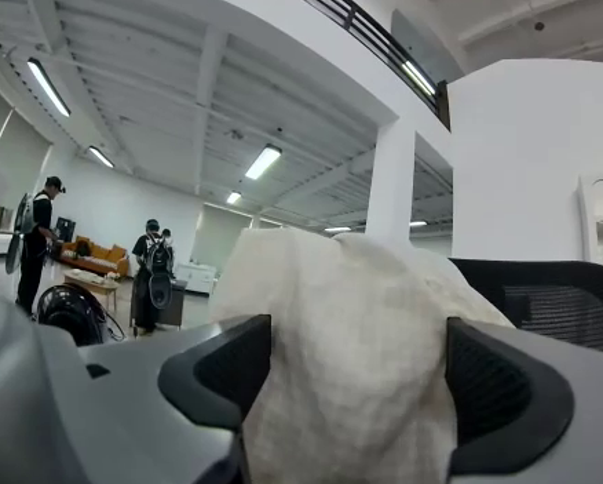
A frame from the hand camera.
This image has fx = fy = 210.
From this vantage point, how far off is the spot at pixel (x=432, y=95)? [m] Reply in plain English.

That's 1.91 meters.

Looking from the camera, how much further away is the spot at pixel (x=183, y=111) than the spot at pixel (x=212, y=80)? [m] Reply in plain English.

About 0.63 meters.

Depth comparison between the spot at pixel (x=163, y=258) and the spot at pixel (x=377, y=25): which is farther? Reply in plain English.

The spot at pixel (x=163, y=258).

